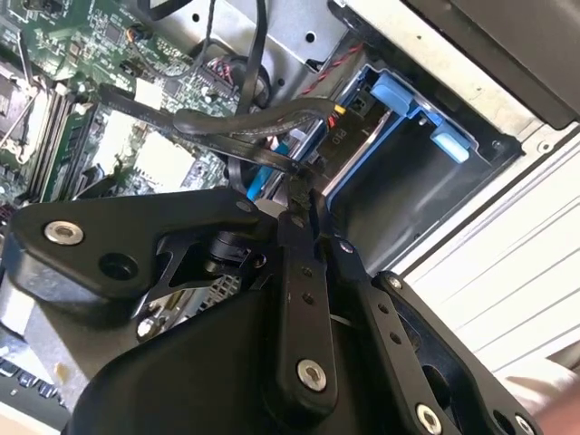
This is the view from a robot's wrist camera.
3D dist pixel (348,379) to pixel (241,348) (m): 0.02
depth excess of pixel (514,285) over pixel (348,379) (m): 0.28
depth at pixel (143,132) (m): 0.32
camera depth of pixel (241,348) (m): 0.07
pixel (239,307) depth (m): 0.08
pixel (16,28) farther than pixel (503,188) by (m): 0.15
